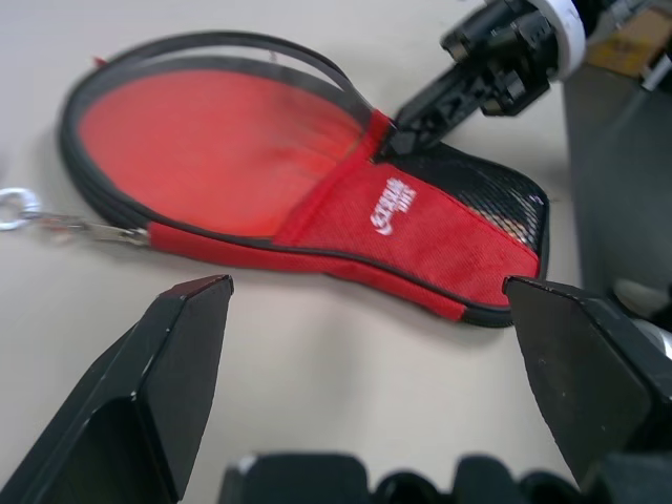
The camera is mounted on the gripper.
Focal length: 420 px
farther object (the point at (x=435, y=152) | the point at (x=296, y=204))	the point at (x=435, y=152)
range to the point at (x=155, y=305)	7.6 cm
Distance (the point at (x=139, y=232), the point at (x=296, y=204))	7.2 cm
